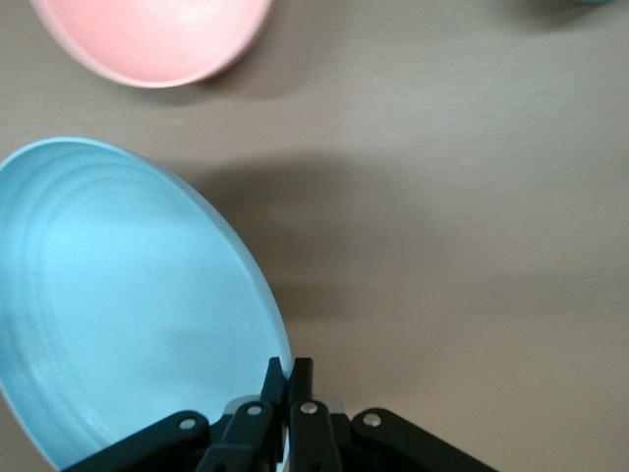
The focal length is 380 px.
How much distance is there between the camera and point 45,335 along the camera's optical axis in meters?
0.210

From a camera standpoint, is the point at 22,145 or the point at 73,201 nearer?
the point at 73,201

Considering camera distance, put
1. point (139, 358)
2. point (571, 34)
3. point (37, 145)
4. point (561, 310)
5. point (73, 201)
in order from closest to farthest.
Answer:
point (37, 145) → point (73, 201) → point (139, 358) → point (571, 34) → point (561, 310)

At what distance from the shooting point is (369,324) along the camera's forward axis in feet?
0.938

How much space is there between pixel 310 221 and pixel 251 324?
11.1 centimetres

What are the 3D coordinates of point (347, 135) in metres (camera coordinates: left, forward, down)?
(-0.021, 0.257, -0.069)

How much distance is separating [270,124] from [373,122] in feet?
0.229

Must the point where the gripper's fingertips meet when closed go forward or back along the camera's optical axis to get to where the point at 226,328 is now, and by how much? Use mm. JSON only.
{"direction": "forward", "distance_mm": 22}

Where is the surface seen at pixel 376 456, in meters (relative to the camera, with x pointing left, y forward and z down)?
(-0.016, 0.102, 0.059)

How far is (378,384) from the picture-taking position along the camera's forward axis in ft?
0.976

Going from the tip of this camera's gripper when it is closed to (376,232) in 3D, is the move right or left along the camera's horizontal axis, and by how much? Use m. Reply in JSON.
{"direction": "right", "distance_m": 0.053}

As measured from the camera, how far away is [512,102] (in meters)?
0.243

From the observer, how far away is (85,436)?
214mm

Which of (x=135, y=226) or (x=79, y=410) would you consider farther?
(x=79, y=410)

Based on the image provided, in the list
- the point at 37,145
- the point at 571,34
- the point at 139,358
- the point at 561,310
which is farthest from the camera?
the point at 561,310

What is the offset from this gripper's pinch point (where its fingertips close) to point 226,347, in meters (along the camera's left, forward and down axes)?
(0.034, 0.025, -0.005)

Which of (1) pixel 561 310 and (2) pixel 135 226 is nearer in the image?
(2) pixel 135 226

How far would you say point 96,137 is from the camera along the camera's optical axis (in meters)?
0.273

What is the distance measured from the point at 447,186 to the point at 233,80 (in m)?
0.162

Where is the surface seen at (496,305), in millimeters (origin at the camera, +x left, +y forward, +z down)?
(-130, 274, 49)

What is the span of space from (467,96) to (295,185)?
5.01 inches

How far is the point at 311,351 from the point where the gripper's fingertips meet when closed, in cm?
13.5

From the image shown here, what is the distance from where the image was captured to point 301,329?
293mm

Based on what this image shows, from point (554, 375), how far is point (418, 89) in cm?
23.2

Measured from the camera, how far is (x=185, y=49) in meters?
0.242

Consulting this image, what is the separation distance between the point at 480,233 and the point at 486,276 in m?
0.032

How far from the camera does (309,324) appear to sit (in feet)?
0.956
